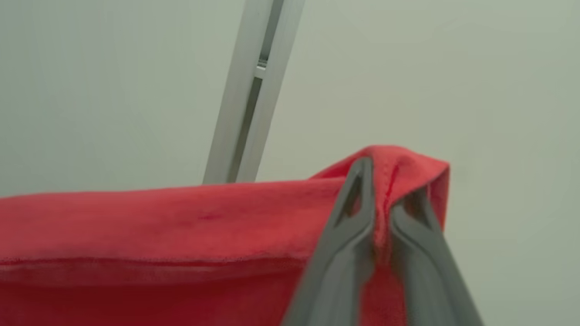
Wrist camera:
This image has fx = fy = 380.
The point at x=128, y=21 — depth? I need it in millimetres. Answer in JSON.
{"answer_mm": 658}
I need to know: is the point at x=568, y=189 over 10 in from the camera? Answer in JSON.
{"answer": true}
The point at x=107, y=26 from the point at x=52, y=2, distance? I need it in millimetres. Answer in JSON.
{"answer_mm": 103}
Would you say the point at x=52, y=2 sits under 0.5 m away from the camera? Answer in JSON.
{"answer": false}
